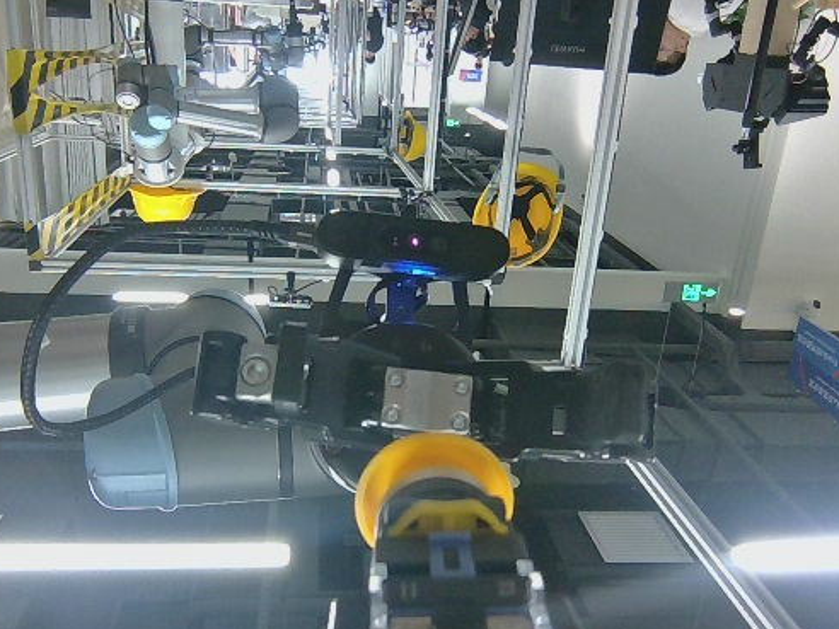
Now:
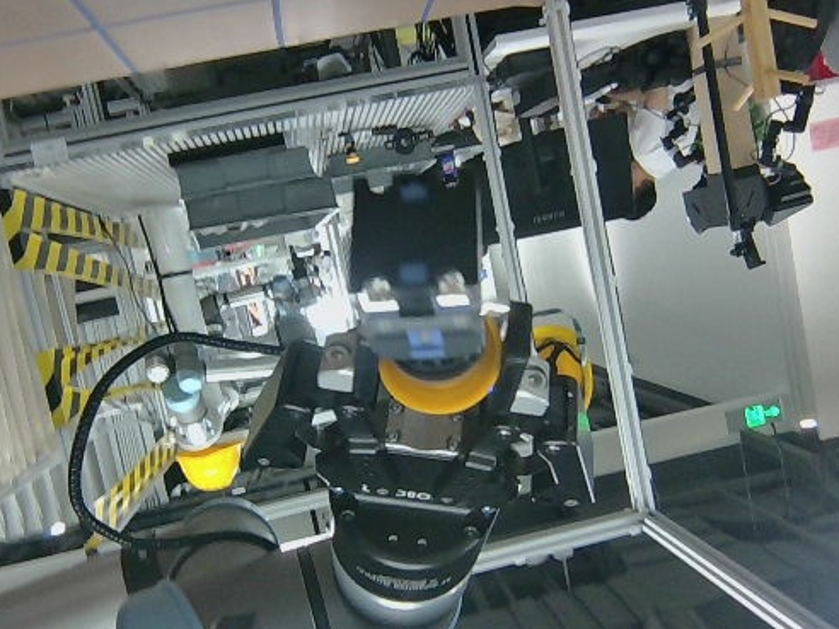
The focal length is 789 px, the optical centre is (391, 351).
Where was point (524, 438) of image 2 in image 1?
moved
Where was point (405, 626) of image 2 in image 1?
moved
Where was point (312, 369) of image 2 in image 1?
moved
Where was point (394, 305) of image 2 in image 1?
moved
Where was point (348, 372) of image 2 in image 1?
moved
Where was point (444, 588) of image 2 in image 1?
moved
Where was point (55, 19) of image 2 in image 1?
out of view
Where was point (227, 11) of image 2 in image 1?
out of view
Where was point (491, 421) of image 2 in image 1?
moved
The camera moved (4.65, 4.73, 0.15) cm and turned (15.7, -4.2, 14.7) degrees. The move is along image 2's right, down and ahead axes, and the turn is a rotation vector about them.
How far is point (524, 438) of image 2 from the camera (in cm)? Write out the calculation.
In image 1: it moved, so can't triangulate
Depth ≈ 29.9 cm
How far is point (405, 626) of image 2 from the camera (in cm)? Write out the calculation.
In image 1: it moved, so can't triangulate
Depth ≈ 38.4 cm
